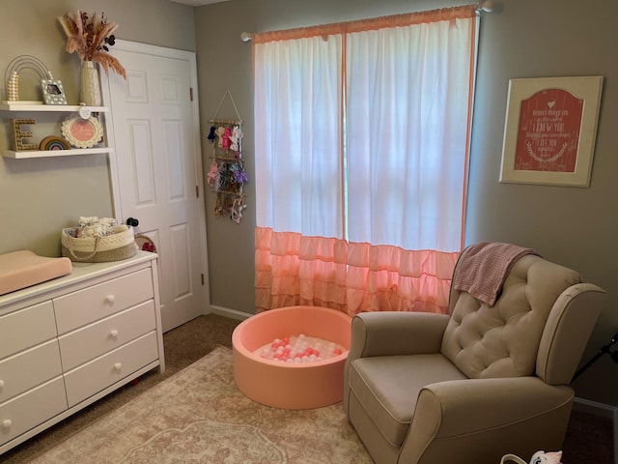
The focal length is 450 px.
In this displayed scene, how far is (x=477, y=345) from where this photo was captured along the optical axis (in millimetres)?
2154

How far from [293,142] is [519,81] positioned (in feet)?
4.61

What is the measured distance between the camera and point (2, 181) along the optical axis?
239 cm

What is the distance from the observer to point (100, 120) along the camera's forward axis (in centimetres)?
286

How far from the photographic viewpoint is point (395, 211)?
9.09 ft

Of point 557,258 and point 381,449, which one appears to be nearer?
point 381,449

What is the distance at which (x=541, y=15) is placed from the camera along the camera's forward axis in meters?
2.26

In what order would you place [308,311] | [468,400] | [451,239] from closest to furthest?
[468,400] → [451,239] → [308,311]

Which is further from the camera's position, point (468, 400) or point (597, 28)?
point (597, 28)

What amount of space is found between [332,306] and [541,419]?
156 centimetres

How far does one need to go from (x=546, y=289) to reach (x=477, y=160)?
0.93 m

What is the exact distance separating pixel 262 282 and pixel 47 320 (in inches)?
57.5

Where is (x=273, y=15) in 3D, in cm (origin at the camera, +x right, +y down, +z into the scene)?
(-24, -147, 304)

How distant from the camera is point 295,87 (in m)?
2.95

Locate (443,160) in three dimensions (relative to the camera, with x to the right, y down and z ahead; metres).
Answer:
(0.77, -0.41, 2.55)

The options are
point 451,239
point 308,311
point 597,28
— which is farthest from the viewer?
point 308,311

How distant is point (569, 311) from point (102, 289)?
2.31 meters

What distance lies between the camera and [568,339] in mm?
1792

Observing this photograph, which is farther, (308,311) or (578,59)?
(308,311)

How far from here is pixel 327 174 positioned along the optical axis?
2.94 meters

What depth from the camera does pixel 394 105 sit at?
2.63 m

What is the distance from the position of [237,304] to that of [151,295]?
1047 mm

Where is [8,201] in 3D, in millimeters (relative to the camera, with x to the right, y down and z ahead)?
(-1642, -166, 2432)
